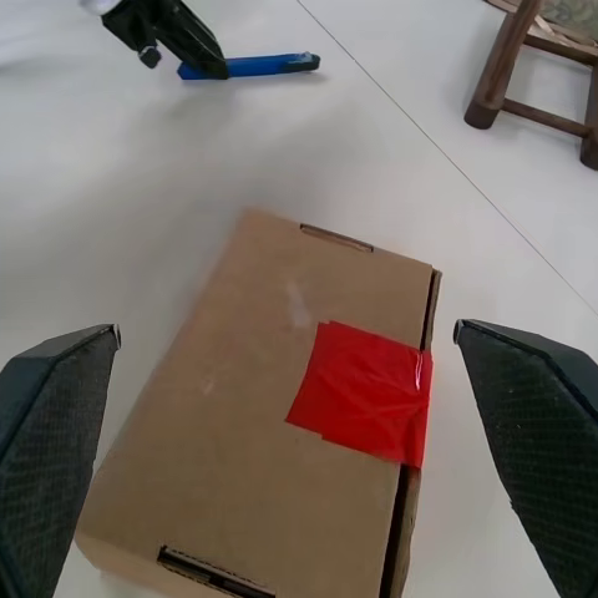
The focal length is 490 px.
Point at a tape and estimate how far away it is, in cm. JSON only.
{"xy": [361, 390], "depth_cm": 16.8}
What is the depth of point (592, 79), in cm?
47.3
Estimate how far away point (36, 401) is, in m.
0.066
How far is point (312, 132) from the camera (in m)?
0.361
